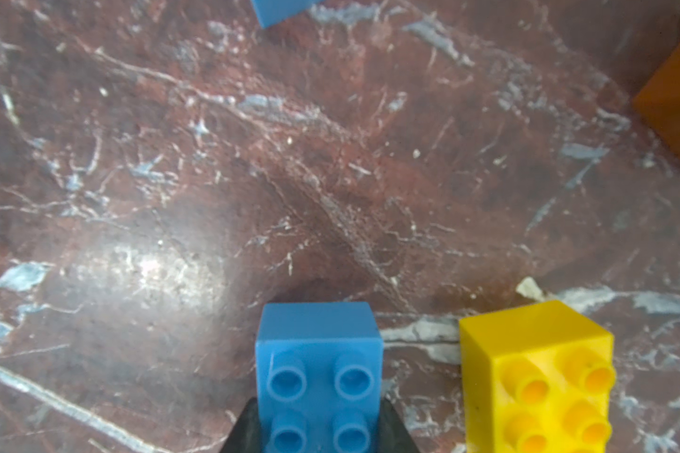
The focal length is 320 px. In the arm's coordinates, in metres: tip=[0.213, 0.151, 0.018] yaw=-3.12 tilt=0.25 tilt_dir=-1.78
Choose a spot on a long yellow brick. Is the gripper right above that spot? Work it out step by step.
Long yellow brick: pixel (543, 410)
Going straight down, the gripper lands at: (318, 413)
Error right in the picture ~ 0.059 m
Error up in the picture ~ 0.009 m
Picture right, in the arm's axes = (cos(yaw), sin(yaw)) = (cos(-3.12), sin(-3.12)) = (-1.000, -0.022)
Picture up, in the arm's axes = (-sin(yaw), cos(yaw)) = (0.022, -1.000)
Move = error right * picture right + error up * picture up = 0.059 * (-1.000, -0.022) + 0.009 * (0.022, -1.000) = (-0.059, -0.010) m
Goal = tip + move = (0.213, 0.151) + (-0.059, -0.010) = (0.154, 0.141) m
Distance to move = sqrt((-0.059)**2 + (-0.010)**2) = 0.060 m
Lined up (within 0.02 m)? 0.060 >= 0.02, so no
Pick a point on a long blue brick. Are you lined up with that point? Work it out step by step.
Long blue brick: pixel (320, 396)
Going straight down, the gripper lands at: (318, 413)
Error right in the picture ~ -0.001 m
Error up in the picture ~ 0.015 m
Picture right, in the arm's axes = (cos(yaw), sin(yaw)) = (cos(-3.12), sin(-3.12)) = (-1.000, -0.022)
Picture up, in the arm's axes = (-sin(yaw), cos(yaw)) = (0.022, -1.000)
Move = error right * picture right + error up * picture up = -0.001 * (-1.000, -0.022) + 0.015 * (0.022, -1.000) = (0.001, -0.015) m
Goal = tip + move = (0.213, 0.151) + (0.001, -0.015) = (0.214, 0.136) m
Distance to move = sqrt(0.001**2 + (-0.015)**2) = 0.015 m
Lined up (within 0.02 m)? 0.015 < 0.02, so yes
